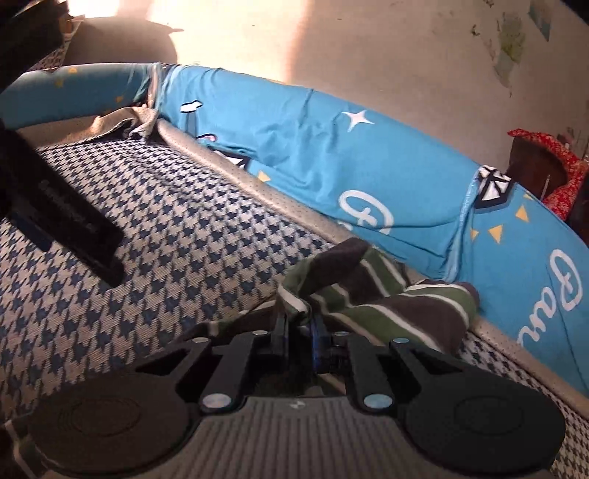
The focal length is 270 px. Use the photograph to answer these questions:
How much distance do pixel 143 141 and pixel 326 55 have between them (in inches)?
25.37

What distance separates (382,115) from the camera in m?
0.344

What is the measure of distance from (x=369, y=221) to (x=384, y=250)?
41 millimetres

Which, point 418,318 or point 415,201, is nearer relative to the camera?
point 418,318

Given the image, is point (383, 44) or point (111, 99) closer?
point (111, 99)

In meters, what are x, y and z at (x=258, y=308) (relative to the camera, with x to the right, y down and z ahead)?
(-0.031, 0.042, 0.213)

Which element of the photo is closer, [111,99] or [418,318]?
[418,318]

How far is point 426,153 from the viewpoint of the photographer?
1.011 ft

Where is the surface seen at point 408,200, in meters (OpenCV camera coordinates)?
(0.139, -0.069, 0.321)

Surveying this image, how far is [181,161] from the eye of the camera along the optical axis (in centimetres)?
42.0

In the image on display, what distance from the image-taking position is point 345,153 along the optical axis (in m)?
0.353

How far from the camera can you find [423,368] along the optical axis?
0.217ft

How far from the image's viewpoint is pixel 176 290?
0.721 feet

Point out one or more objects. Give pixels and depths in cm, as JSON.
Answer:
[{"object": "pale wall", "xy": [368, 48], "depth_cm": 71.8}, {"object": "houndstooth cushion", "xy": [166, 251], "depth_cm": 25.2}]

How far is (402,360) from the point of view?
0.074 m

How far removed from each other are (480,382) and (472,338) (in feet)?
0.848

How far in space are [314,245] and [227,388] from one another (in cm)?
26.2

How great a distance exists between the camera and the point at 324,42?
0.687m
